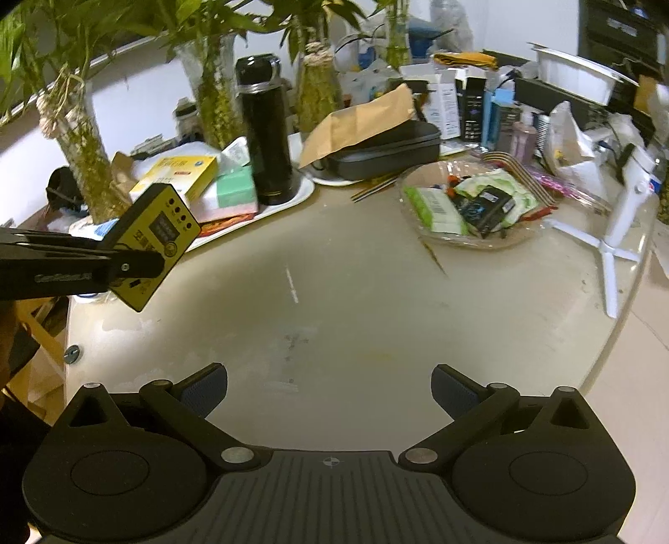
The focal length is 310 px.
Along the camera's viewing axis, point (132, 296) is 0.191 meters out.
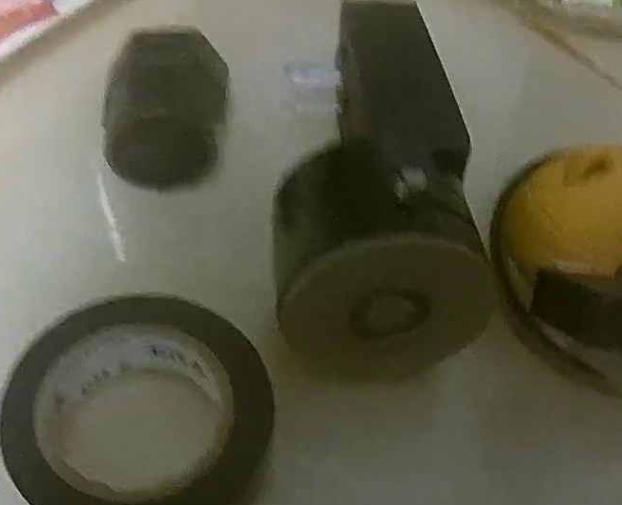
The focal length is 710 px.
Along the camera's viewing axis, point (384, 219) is 0.169 meters out.
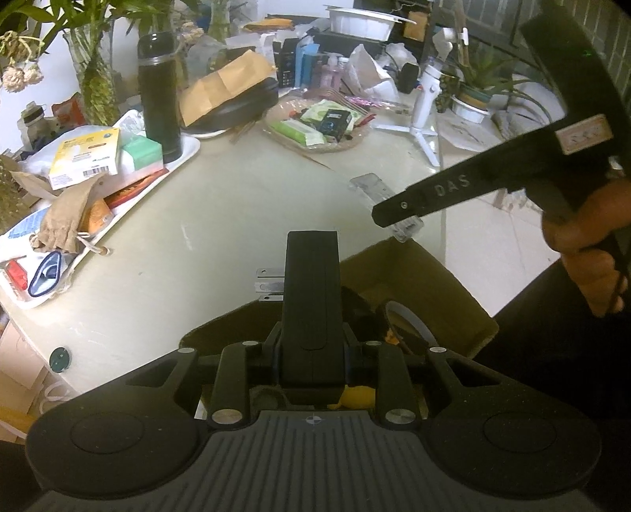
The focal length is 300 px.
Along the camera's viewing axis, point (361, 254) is 0.266 meters out.
